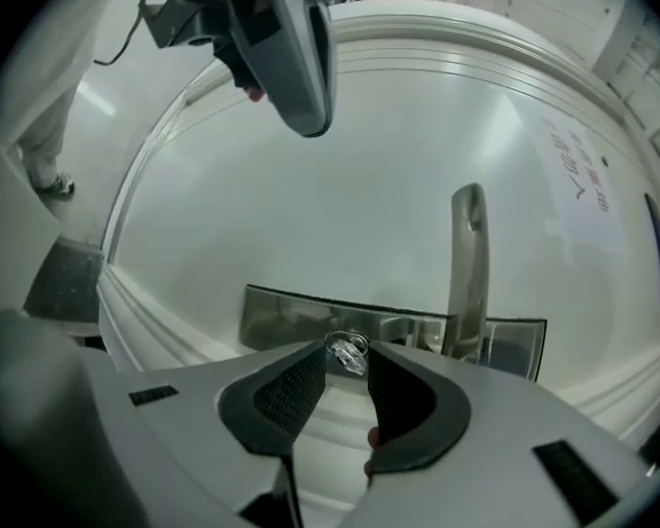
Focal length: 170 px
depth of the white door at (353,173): 18.3 centimeters
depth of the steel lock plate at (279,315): 17.0 centimeters
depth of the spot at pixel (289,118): 7.4 centimeters
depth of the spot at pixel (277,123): 23.6 centimeters
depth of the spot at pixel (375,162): 17.9 centimeters
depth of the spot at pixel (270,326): 17.0 centimeters
